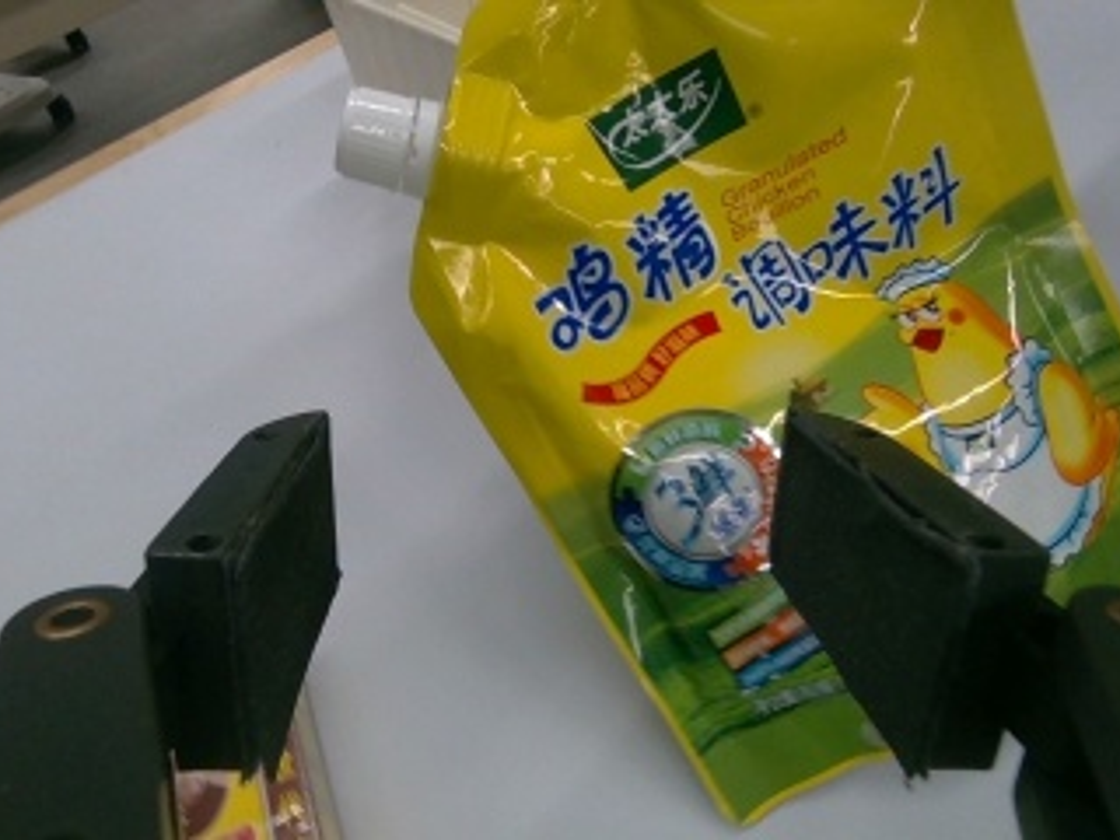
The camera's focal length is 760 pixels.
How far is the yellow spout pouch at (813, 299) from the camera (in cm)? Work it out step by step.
Actual size ≈ 15.1 cm
Edge pixels: (522, 474), (1056, 154)
Apparent size = √((1056 − 522)² + (474 − 154)²) = 623 px
Depth = focal length × actual size / apparent size = 760 × 15.1 / 623 = 18.4 cm
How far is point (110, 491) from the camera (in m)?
0.276
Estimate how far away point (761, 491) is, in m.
0.174
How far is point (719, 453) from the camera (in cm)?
17.4
